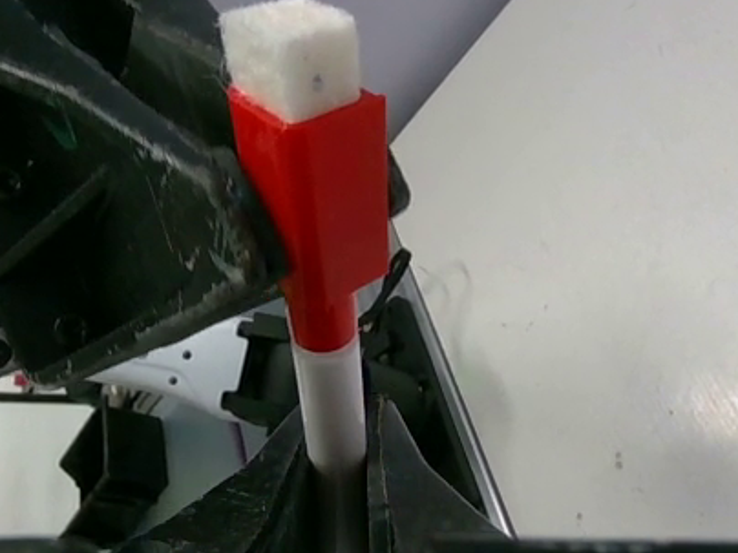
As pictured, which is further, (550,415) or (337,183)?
(550,415)

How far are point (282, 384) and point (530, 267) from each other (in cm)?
19.4

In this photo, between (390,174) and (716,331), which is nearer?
(390,174)

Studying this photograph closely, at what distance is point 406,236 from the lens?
2.067ft

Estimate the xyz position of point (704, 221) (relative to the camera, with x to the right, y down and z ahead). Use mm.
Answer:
(191, -31, 410)

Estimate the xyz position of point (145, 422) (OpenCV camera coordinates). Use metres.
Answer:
(-0.271, 0.177, 0.860)

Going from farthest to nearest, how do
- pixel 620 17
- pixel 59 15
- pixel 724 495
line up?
pixel 620 17 > pixel 724 495 > pixel 59 15

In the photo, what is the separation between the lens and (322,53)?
7.4cm

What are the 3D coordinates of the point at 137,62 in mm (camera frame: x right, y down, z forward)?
(-36, -34, 115)

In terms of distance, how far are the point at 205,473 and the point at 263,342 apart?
1.259 ft

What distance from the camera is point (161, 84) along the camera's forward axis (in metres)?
0.109

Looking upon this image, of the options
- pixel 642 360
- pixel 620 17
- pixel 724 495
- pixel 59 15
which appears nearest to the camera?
pixel 59 15

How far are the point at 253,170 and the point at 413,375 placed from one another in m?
0.468

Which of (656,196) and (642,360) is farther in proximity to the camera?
(656,196)

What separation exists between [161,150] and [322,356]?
0.108 feet

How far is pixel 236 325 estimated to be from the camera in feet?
1.485

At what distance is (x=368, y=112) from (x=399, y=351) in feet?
1.616

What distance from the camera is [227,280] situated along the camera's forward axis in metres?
0.081

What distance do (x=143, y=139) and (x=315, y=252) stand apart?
0.084 ft

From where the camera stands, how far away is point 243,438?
0.726 meters

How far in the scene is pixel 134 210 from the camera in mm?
97

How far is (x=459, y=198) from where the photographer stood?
589mm

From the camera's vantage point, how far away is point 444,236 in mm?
588
